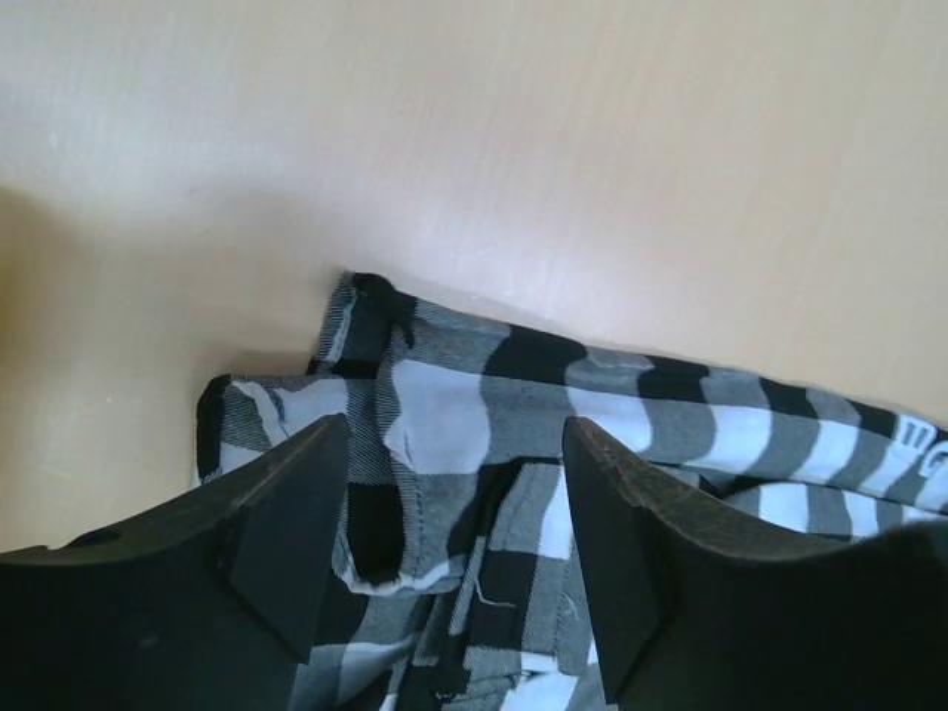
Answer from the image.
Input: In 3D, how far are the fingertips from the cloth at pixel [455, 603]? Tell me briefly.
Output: Measured from the fingertips, the cloth at pixel [455, 603] is 106 mm away.
